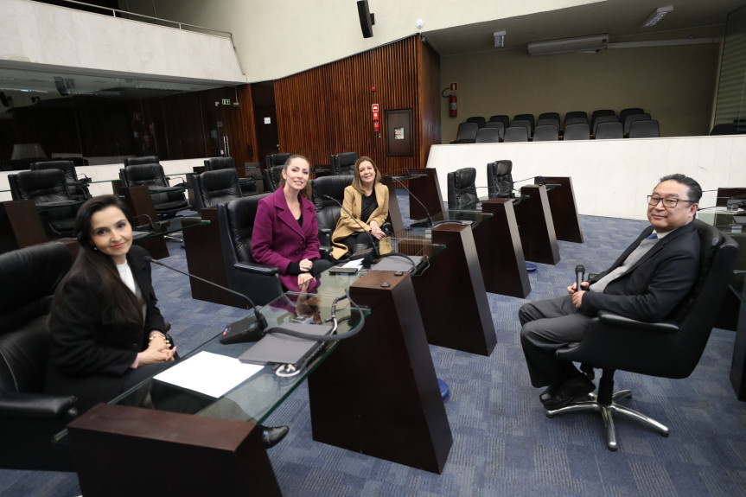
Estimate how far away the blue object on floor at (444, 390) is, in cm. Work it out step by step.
Edge pixels: (438, 378), (444, 402)
Actual size across the view ~ 12.9 cm
Apparent size = sqrt((444 - 438)**2 + (402 - 378)**2) = 25 px
Focal length ~ 410 px
Distance from the camera = focal length * actual size / apparent size = 410 * 12.9 / 25 = 211.6 cm
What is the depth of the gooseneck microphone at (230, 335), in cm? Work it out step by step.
Edge pixels: (149, 259), (265, 332)
Actual size across the view ~ 44.2 cm
Apparent size = sqrt((265 - 149)**2 + (332 - 259)**2) = 137 px
Distance from the camera = focal length * actual size / apparent size = 410 * 44.2 / 137 = 132.3 cm
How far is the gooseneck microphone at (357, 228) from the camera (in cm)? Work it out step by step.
Edge pixels: (370, 186), (371, 261)
Actual size across the view ~ 37.8 cm
Apparent size = sqrt((371 - 370)**2 + (261 - 186)**2) = 75 px
Distance from the camera = focal length * actual size / apparent size = 410 * 37.8 / 75 = 206.6 cm
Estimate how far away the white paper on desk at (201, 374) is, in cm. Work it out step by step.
Edge pixels: (153, 378), (263, 366)
Actual size across the view ~ 31.4 cm
Apparent size = sqrt((263 - 153)**2 + (378 - 366)**2) = 111 px
Distance from the camera = focal length * actual size / apparent size = 410 * 31.4 / 111 = 116.0 cm
